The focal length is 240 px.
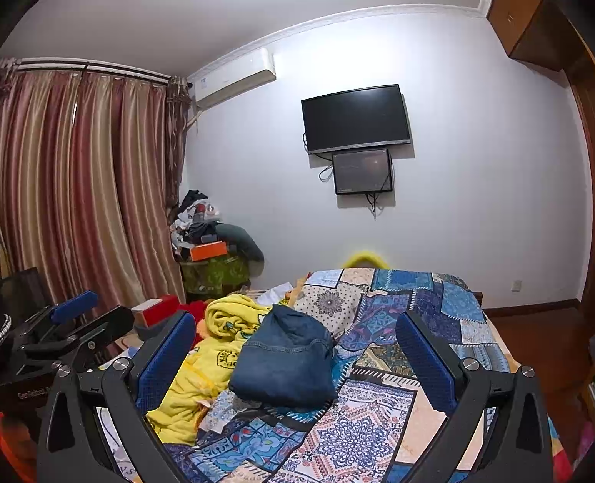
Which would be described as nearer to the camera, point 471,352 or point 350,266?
point 471,352

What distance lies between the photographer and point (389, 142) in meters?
1.380

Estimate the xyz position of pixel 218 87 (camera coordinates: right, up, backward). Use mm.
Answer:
(-704, 1398, -1724)

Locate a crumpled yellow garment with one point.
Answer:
[209,362]

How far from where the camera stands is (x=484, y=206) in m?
1.242

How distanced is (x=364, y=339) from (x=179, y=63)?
2.661 m

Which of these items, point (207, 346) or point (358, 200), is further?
point (358, 200)

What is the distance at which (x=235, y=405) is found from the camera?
45.7 cm

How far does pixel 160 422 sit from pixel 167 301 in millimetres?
878

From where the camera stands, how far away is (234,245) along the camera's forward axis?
1816 mm

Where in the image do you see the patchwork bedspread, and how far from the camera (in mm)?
[363, 427], 330 mm

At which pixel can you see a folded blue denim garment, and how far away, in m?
[288, 364], 0.486 m

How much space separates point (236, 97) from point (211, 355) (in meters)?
2.075

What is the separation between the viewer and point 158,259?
168.9cm

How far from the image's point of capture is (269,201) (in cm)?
188.9

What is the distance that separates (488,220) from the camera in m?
1.247

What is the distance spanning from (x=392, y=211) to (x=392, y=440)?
1.454 m

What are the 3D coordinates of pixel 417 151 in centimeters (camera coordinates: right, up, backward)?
(81.0, 60.7, -137.2)

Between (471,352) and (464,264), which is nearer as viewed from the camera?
(471,352)

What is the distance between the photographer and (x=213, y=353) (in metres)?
0.621
